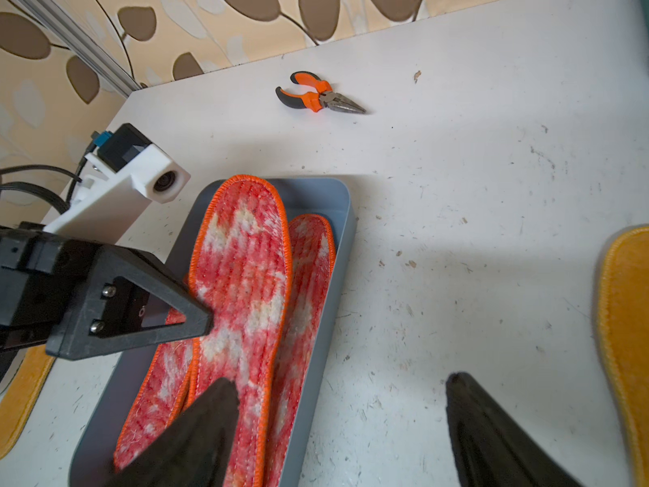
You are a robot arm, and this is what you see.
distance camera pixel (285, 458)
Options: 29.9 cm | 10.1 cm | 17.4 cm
17.4 cm
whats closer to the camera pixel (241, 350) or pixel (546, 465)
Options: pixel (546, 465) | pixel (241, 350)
pixel (546, 465)
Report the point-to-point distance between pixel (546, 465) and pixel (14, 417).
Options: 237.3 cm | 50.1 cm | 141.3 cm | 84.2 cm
50.1 cm
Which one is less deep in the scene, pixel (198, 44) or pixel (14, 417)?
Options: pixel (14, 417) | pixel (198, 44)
pixel (14, 417)
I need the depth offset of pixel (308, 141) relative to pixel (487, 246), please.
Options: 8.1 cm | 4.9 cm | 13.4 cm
13.4 cm
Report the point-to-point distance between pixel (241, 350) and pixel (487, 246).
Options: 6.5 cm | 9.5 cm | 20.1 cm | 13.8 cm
20.1 cm
